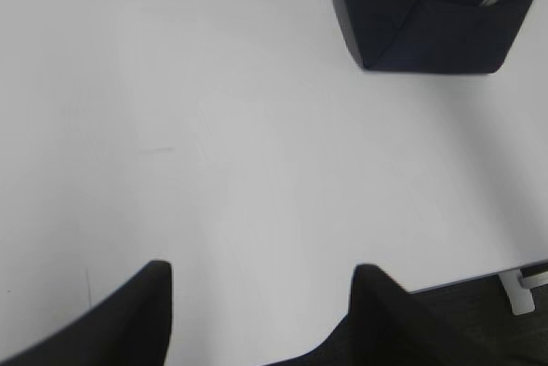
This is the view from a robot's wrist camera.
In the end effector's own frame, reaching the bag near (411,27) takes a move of 12 cm right, 6 cm up and 30 cm forward.
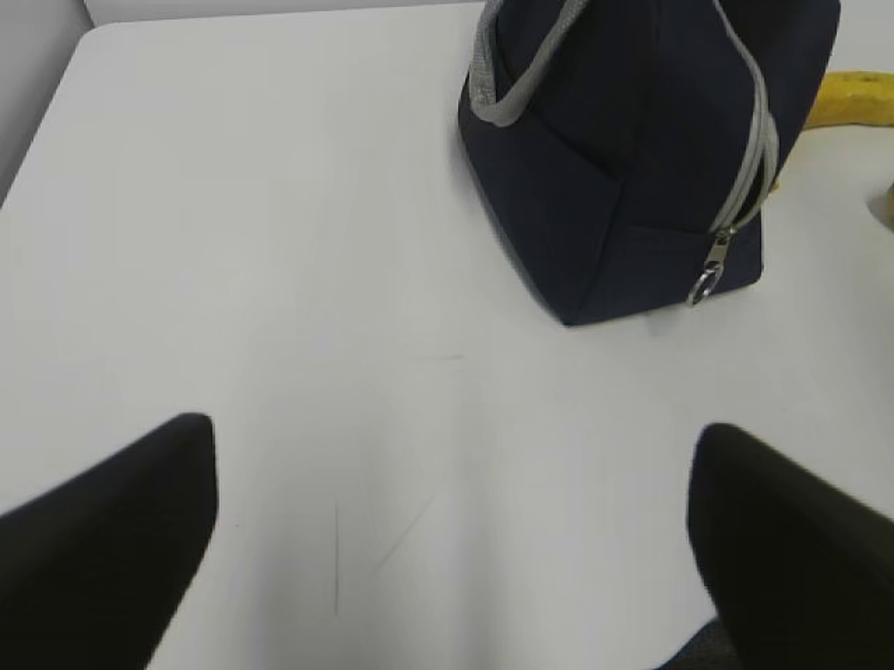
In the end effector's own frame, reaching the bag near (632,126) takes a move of 9 cm right, 4 cm up and 25 cm forward.
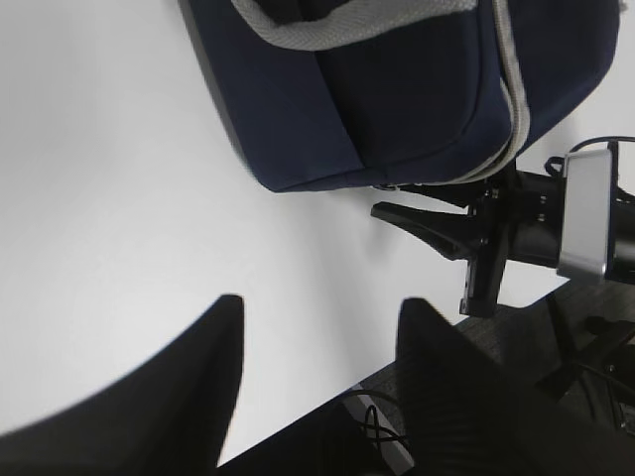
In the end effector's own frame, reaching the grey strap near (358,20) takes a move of 1 cm right, 8 cm up and 11 cm forward.
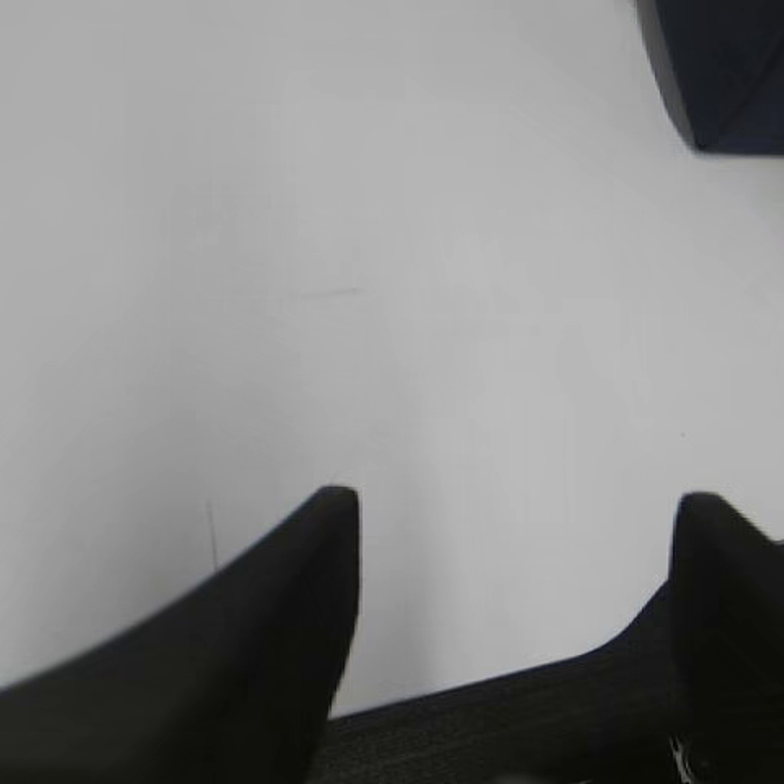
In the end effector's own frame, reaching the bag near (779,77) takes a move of 12 cm right, 6 cm up and 30 cm forward.
